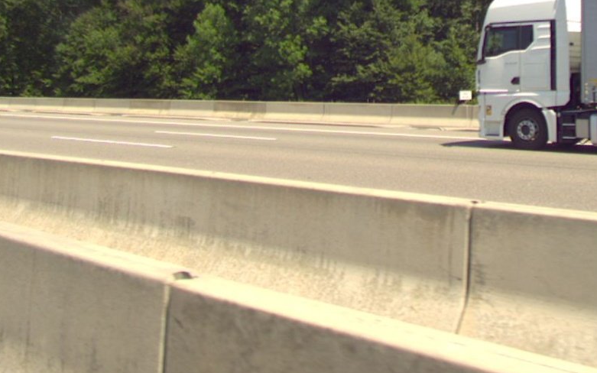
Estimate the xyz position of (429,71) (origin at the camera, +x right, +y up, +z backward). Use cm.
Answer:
(938, 790, -5337)

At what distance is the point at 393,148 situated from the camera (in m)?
19.3

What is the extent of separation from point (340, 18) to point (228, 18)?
15.7 meters

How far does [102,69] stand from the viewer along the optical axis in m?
77.2

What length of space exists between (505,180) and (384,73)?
4288 centimetres

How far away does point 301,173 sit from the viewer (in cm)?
1353

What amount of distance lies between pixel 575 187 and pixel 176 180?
6227 millimetres

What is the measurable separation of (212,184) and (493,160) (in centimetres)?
664

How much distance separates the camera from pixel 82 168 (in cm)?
1451

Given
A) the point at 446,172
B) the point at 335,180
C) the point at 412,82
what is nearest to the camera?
the point at 335,180

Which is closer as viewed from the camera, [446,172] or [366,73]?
[446,172]

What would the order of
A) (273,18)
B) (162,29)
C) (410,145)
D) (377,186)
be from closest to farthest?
(377,186) → (410,145) → (273,18) → (162,29)

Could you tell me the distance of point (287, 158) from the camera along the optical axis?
16632mm

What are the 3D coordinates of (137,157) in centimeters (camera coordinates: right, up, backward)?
(-352, 62, -1697)

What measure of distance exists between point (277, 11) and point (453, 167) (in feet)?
151

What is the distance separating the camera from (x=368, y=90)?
2295 inches

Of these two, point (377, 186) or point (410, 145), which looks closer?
point (377, 186)

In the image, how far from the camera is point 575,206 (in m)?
9.24

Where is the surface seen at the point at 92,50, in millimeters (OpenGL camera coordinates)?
(-21018, 13511, -77983)

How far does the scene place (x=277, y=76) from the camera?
2331 inches

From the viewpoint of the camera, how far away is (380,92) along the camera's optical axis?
5481 centimetres

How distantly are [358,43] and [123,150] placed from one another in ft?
129

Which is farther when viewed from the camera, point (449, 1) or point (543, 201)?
point (449, 1)
